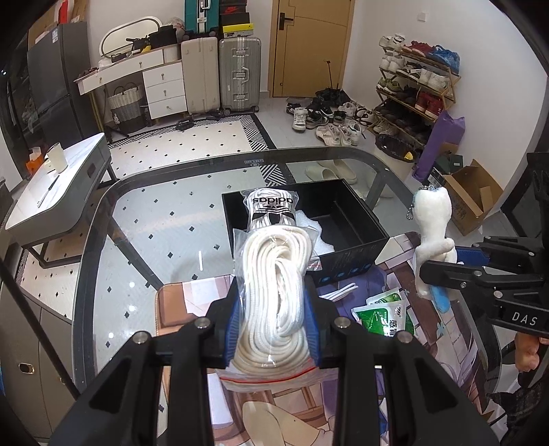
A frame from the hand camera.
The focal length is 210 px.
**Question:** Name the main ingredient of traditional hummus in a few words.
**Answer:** Cooked chickpeas

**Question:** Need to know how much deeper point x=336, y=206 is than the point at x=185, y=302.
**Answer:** Something like 3.3 inches.

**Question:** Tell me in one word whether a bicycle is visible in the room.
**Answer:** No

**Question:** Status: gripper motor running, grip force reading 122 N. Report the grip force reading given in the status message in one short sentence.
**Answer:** The grip force reading is 122 N.

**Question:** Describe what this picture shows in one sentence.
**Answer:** A black gripper holds a clear plastic package of coiled white material over a glass table with a black box on it, in a room with suitcases, a door and a shoe rack.

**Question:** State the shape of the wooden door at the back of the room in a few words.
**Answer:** A tall rectangle

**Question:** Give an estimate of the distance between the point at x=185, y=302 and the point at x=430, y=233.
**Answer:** Roughly 10.4 inches.

